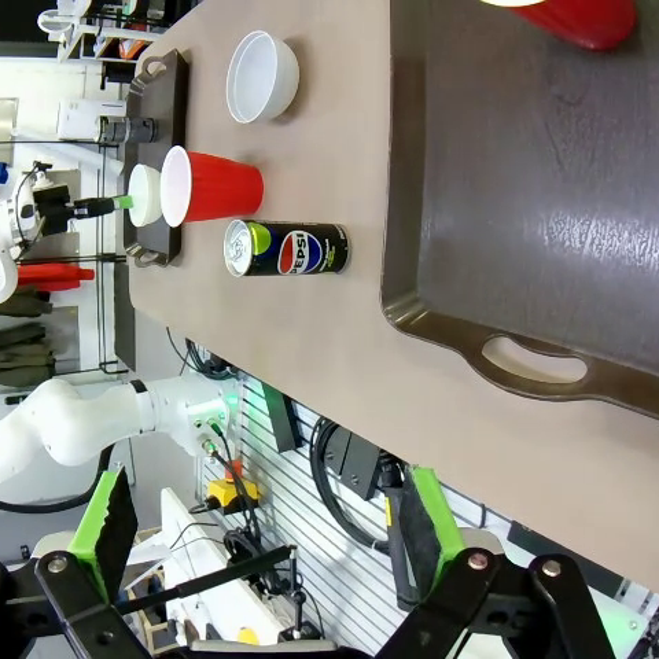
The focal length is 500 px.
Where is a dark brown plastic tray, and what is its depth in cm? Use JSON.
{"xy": [538, 229], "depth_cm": 30.2}
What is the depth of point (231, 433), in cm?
105.3
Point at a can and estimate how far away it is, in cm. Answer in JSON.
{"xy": [258, 247], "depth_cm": 42.3}
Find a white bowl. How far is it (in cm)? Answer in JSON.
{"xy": [251, 67], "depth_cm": 55.1}
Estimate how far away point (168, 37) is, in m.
0.851
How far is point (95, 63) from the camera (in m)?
4.107
